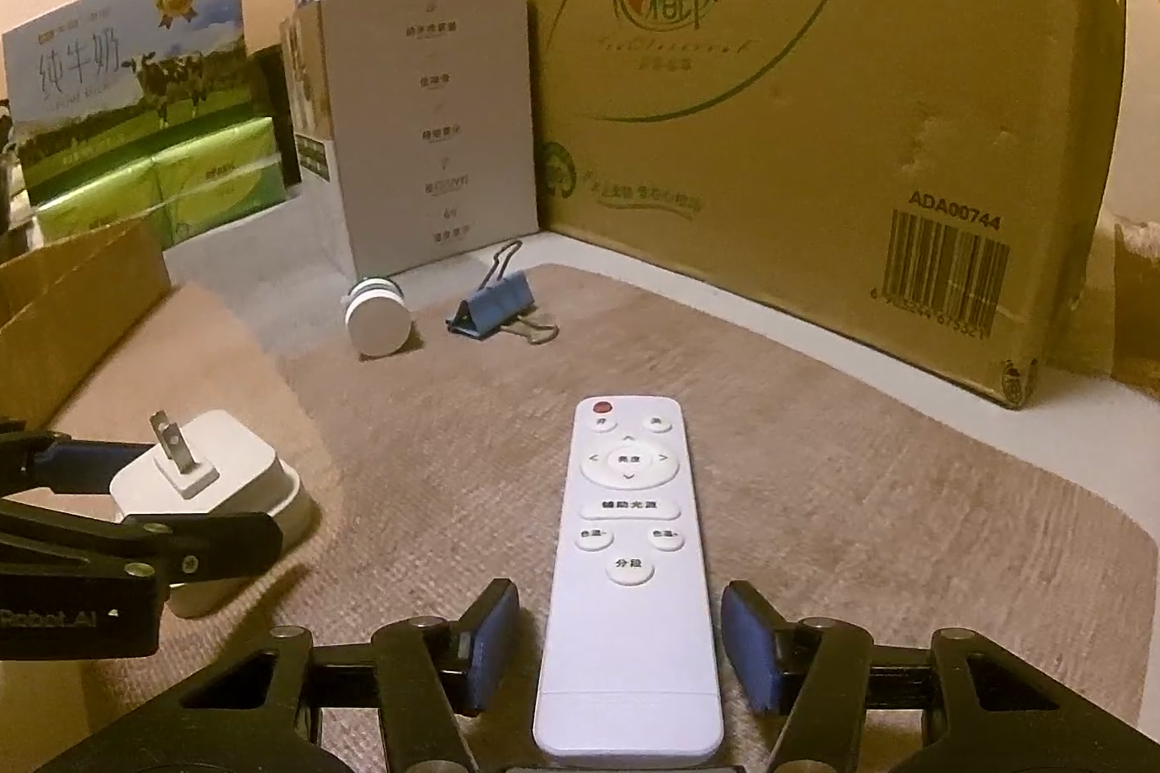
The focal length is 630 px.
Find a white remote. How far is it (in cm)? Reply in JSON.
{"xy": [628, 687], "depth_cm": 11.4}
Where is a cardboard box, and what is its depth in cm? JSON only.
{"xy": [409, 72], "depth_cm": 29.8}
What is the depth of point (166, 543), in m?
0.120
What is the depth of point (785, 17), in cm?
22.1
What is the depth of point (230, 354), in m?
0.289
